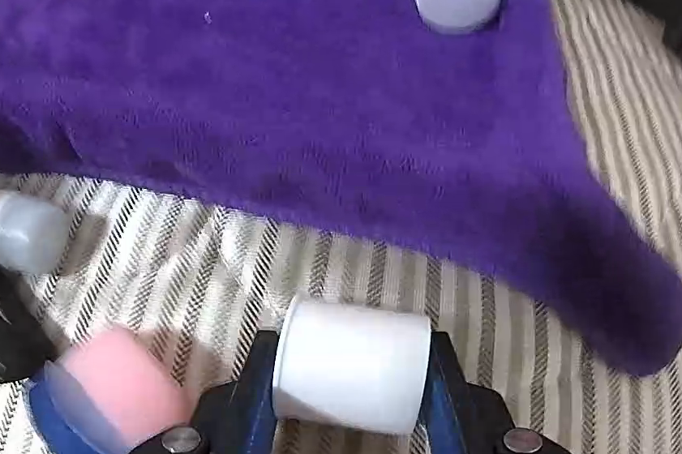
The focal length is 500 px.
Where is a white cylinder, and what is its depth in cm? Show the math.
Position in the image: (348, 364)
Opposite edges: (276, 354), (424, 378)
Apparent span = √((424 − 276)² + (378 − 354)²) = 150 px
True span ≈ 3.0 cm
Distance = focal length × true span ÷ apparent span = 500 × 3.0 ÷ 150 = 10.0 cm
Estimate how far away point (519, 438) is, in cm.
7.3
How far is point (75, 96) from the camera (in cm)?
12.0
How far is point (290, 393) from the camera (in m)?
0.096
